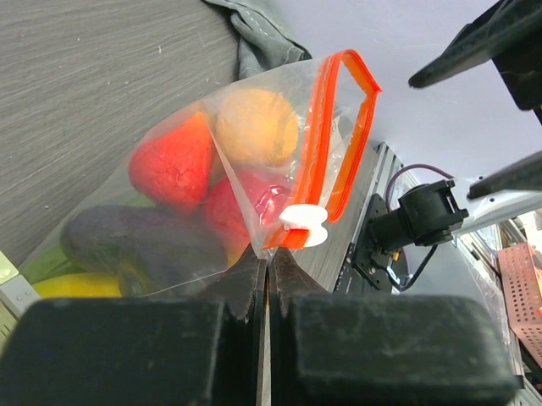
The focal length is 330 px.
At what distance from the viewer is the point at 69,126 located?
12.37 inches

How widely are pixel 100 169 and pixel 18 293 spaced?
170 mm

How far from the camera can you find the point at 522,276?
89.3cm

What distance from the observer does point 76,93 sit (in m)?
0.334

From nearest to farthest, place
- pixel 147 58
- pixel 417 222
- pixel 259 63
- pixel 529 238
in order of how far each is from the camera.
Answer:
pixel 147 58 → pixel 417 222 → pixel 259 63 → pixel 529 238

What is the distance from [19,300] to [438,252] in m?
0.764

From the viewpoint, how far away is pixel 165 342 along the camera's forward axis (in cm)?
3.2

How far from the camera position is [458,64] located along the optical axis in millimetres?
149

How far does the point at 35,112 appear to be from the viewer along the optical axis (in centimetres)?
29.9

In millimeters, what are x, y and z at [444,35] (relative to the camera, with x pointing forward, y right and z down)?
(637, 336, -328)

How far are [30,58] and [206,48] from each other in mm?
250

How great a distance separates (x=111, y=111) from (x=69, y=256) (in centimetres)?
16.9

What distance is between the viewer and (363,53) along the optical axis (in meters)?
0.711

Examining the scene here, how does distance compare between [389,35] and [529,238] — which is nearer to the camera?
[389,35]

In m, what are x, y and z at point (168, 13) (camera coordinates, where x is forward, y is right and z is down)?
(0.481, -0.150, -0.279)

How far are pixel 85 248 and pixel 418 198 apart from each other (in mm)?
436

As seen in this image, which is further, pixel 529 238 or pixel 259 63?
pixel 529 238

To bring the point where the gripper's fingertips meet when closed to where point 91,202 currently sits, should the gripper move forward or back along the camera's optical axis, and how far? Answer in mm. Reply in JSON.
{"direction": "forward", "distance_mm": 142}

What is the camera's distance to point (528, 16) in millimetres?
138

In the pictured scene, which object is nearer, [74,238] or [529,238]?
[74,238]

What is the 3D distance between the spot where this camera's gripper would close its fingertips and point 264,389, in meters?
0.246

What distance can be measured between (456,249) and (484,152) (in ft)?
0.800

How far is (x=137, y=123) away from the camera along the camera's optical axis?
36.6 cm

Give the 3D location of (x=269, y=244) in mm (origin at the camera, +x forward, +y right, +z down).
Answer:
(127, -1, 15)

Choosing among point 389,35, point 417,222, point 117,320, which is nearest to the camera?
point 117,320

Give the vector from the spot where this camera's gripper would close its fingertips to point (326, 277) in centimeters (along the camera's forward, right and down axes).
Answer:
(31.4, 7.9, 8.4)

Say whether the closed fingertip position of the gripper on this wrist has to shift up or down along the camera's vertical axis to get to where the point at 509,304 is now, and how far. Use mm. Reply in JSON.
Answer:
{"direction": "down", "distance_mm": 248}
